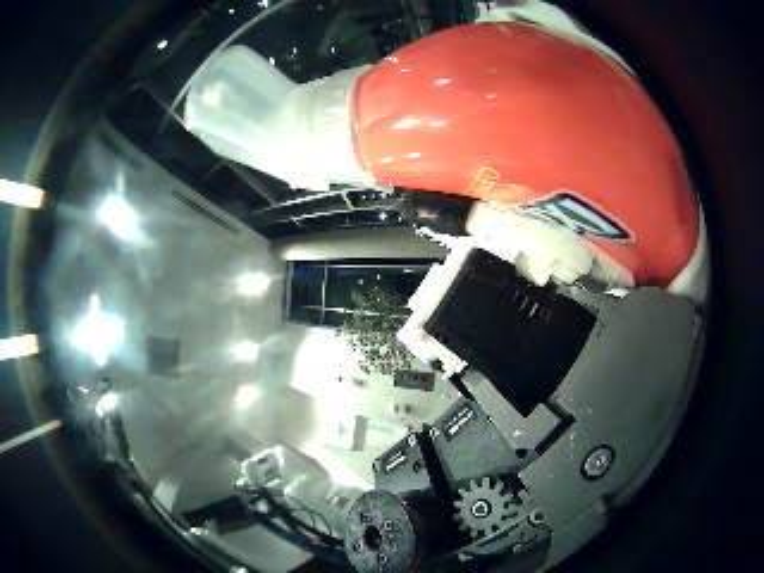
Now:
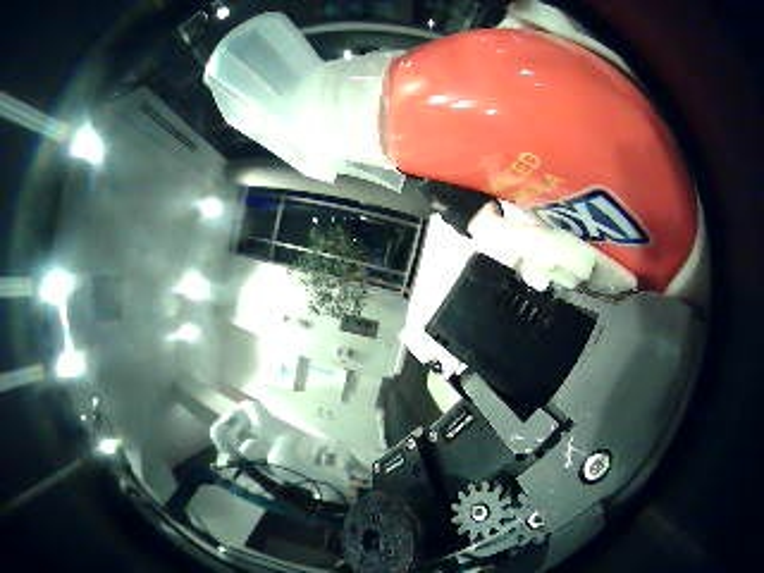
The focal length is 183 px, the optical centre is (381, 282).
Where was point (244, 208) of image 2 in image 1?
[292, 281]
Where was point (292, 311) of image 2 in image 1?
[346, 372]
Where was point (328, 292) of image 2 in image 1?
[377, 349]
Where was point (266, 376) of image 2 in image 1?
[323, 435]
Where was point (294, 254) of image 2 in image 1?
[342, 316]
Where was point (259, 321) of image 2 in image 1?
[313, 382]
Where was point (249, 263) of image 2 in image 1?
[301, 330]
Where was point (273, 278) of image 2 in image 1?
[324, 341]
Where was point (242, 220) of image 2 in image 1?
[290, 292]
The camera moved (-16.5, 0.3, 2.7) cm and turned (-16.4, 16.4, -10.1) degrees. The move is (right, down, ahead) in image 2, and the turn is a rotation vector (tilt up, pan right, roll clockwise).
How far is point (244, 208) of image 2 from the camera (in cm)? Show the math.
Same point in image 1: (292, 281)
Lens distortion: too large to triangulate
Estimated depth ≈ 323.2 cm
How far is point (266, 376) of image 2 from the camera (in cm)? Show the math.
Same point in image 1: (323, 435)
Lens distortion: too large to triangulate
Estimated depth ≈ 329.2 cm
